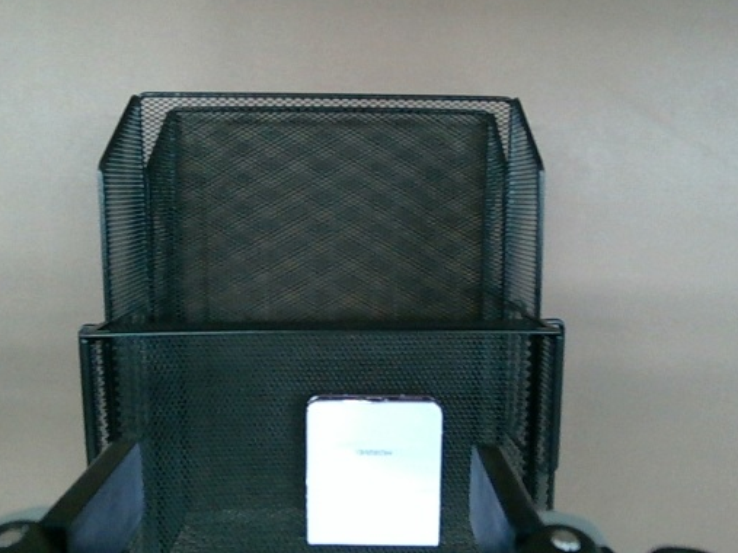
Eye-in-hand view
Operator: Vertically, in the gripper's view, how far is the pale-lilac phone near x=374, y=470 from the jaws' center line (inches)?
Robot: 3.0 down
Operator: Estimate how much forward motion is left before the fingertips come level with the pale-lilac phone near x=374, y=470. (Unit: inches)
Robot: 5.4
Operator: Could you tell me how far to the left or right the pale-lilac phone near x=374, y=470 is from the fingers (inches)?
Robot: 1.0 to the right
